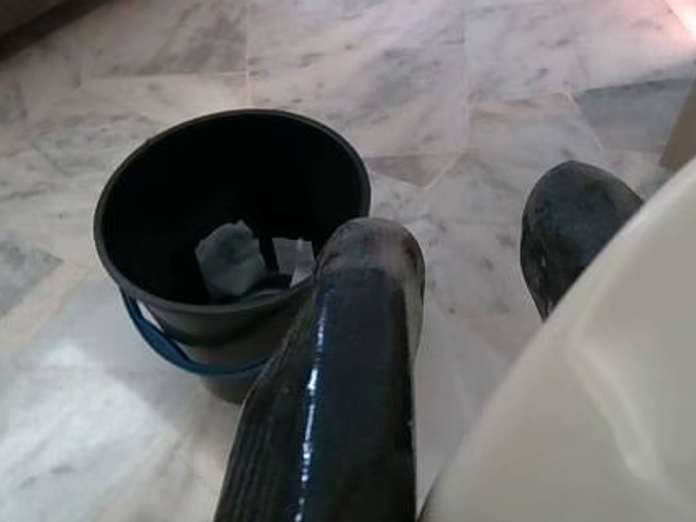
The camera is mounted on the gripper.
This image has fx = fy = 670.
<question>Identify whichever of pixel x=220, y=220 and pixel x=7, y=240 lies farther from the camera.</question>
<answer>Looks like pixel x=7, y=240.</answer>
<question>So how far away from us is pixel x=572, y=59 in this picture?</question>
<answer>It's 121.6 cm away.</answer>
<question>farther from camera: pixel x=531, y=69 than pixel x=439, y=279? Answer yes or no.</question>
<answer>Yes.</answer>
<question>Which sits in front relative to the camera, pixel x=209, y=411 or pixel x=422, y=206?</question>
<answer>The nearer one is pixel x=209, y=411.</answer>
<question>What is the true 3D distance from pixel x=7, y=240 to pixel x=439, y=279?</question>
<answer>roughly 64.8 cm</answer>
<question>Judging from the image, how far is pixel x=531, y=69 from pixel x=220, y=220?</question>
<answer>I get 67.4 cm.</answer>
<question>In the actual world, pixel x=422, y=206 is how far from pixel x=572, y=59?</question>
<answer>Looks like 46.7 cm.</answer>
